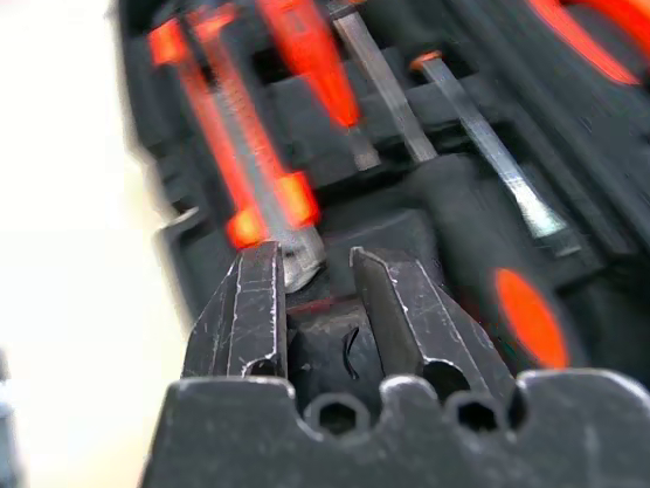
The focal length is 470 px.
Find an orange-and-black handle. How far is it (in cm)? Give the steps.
Pixel: (488, 251)
Endpoints: (453, 288), (536, 249)
Size in the image = sqrt((536 - 453)^2 + (288 - 249)^2) = 92 px
Real size ≈ 3.1 cm
Distance = focal length * real size / size in the image = 470 * 3.1 / 92 = 15.8 cm
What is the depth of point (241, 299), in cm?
7.0
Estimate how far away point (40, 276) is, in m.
0.186
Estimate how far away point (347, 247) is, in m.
0.158
